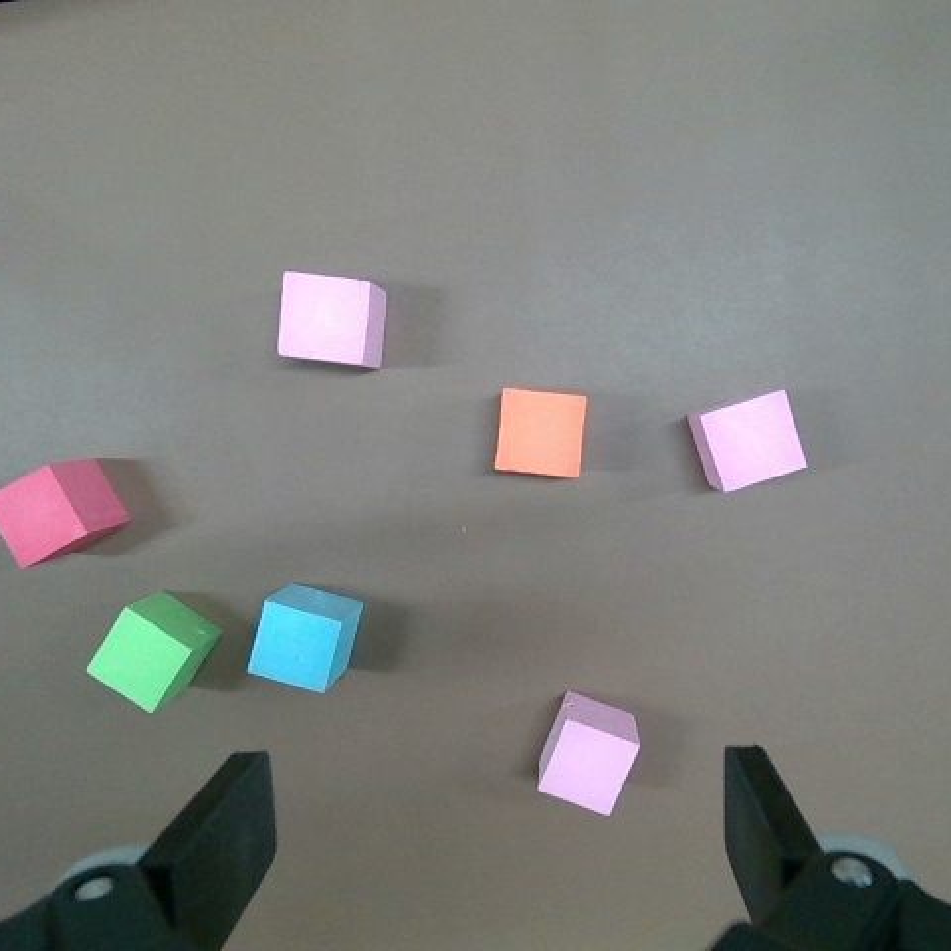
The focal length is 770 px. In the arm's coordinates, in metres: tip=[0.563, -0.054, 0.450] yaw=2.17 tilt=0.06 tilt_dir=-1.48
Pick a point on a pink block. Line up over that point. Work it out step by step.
Pink block: pixel (593, 743)
Where the gripper would land: (562, 503)
Error right in the picture: about 0.023 m
Error up in the picture: about -0.174 m
Picture right, in the arm's axes = (cos(yaw), sin(yaw)) = (cos(2.17), sin(2.17)) = (-0.564, 0.826)
Picture up, in the arm's axes = (-sin(yaw), cos(yaw)) = (-0.826, -0.564)
Move = error right * picture right + error up * picture up = 0.023 * (-0.564, 0.826) + (-0.174) * (-0.826, -0.564) = (0.131, 0.117) m
Goal = tip + move = (0.563, -0.054) + (0.131, 0.117) = (0.694, 0.063) m
Length of the move = sqrt(0.131^2 + 0.117^2) = 0.176 m
Lined up already (within 0.02 m)? 0.176 >= 0.02, so no
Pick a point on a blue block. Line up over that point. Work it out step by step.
Blue block: pixel (306, 629)
Where the gripper would land: (562, 503)
Error right in the picture: about -0.191 m
Error up in the picture: about -0.085 m
Picture right, in the arm's axes = (cos(yaw), sin(yaw)) = (cos(2.17), sin(2.17)) = (-0.564, 0.826)
Picture up, in the arm's axes = (-sin(yaw), cos(yaw)) = (-0.826, -0.564)
Move = error right * picture right + error up * picture up = -0.191 * (-0.564, 0.826) + (-0.085) * (-0.826, -0.564) = (0.178, -0.110) m
Goal = tip + move = (0.563, -0.054) + (0.178, -0.110) = (0.741, -0.164) m
Length of the move = sqrt(0.178^2 + (-0.110)^2) = 0.209 m
Lined up already (within 0.02 m)? 0.209 >= 0.02, so no
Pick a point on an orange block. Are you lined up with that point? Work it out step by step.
Orange block: pixel (539, 424)
Where the gripper would land: (562, 503)
Error right in the picture: about -0.014 m
Error up in the picture: about 0.064 m
Picture right, in the arm's axes = (cos(yaw), sin(yaw)) = (cos(2.17), sin(2.17)) = (-0.564, 0.826)
Picture up, in the arm's axes = (-sin(yaw), cos(yaw)) = (-0.826, -0.564)
Move = error right * picture right + error up * picture up = -0.014 * (-0.564, 0.826) + 0.064 * (-0.826, -0.564) = (-0.045, -0.048) m
Goal = tip + move = (0.563, -0.054) + (-0.045, -0.048) = (0.518, -0.102) m
Length of the move = sqrt((-0.045)^2 + (-0.048)^2) = 0.066 m
Lined up (within 0.02 m)? 0.066 >= 0.02, so no
